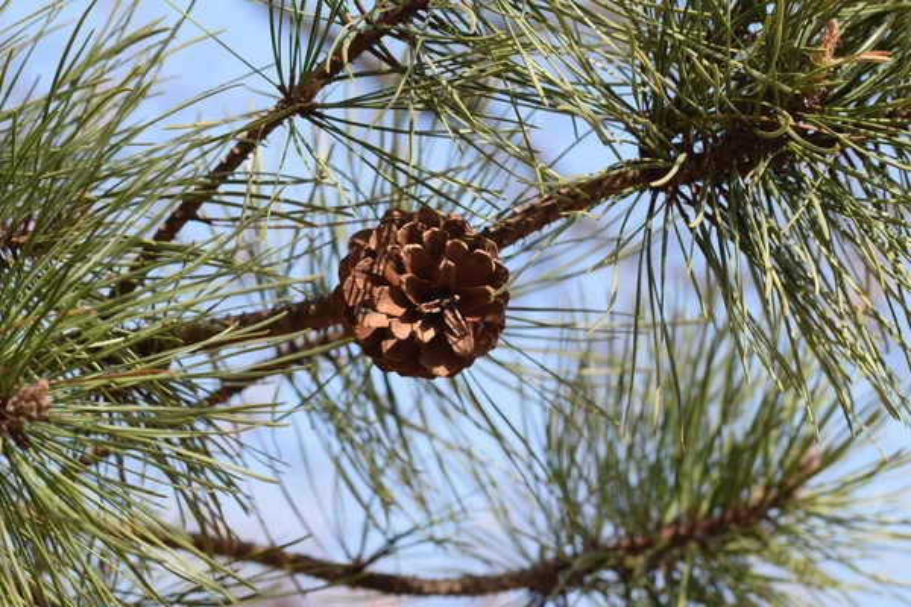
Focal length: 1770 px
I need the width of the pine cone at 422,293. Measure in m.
0.055 m
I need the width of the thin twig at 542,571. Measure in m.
0.010 m
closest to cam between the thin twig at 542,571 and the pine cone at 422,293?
the pine cone
